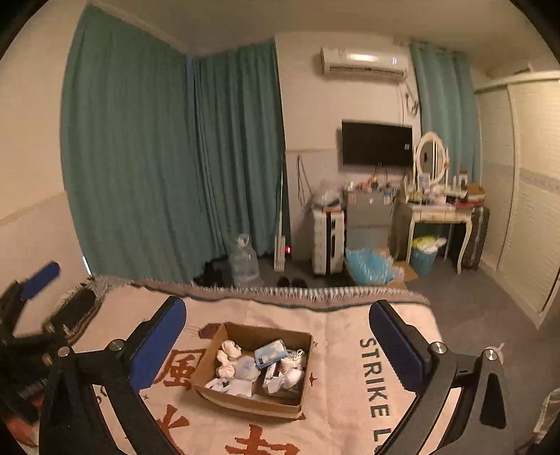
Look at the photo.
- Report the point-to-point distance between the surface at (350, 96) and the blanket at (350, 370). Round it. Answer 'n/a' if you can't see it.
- About 216 centimetres
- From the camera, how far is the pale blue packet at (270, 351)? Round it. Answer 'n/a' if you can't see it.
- About 44 centimetres
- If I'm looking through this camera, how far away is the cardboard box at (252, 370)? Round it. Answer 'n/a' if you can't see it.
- About 41 centimetres
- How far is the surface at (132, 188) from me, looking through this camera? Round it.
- About 126 centimetres
